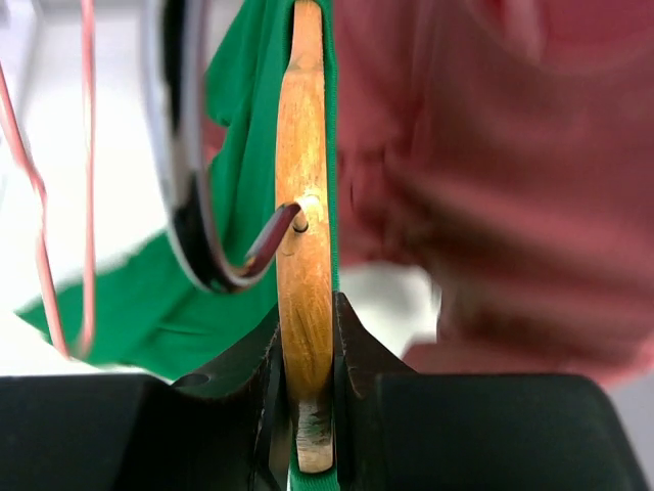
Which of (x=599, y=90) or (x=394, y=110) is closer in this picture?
(x=599, y=90)

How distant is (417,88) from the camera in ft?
1.152

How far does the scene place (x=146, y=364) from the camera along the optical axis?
0.428 metres

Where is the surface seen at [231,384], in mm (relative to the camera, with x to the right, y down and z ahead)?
(-17, 24, 71)

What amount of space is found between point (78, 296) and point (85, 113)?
213 mm

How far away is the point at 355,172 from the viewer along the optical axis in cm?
45.8

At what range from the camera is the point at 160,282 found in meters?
0.440

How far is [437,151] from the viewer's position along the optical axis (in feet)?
1.000

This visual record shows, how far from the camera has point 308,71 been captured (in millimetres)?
108

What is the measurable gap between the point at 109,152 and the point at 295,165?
457 millimetres

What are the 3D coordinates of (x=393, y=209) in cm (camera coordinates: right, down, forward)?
(6.2, -3.8, 38.8)

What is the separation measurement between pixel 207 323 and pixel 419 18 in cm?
35.5

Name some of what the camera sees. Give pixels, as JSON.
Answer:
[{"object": "wooden hanger", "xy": [306, 255]}]

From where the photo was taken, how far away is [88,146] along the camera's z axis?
46.2cm

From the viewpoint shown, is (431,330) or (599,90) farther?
(431,330)

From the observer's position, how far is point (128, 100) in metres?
0.480

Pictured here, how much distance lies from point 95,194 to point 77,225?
0.040 metres

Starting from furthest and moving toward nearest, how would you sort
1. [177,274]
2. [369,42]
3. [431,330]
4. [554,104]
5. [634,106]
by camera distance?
1. [431,330]
2. [177,274]
3. [369,42]
4. [554,104]
5. [634,106]
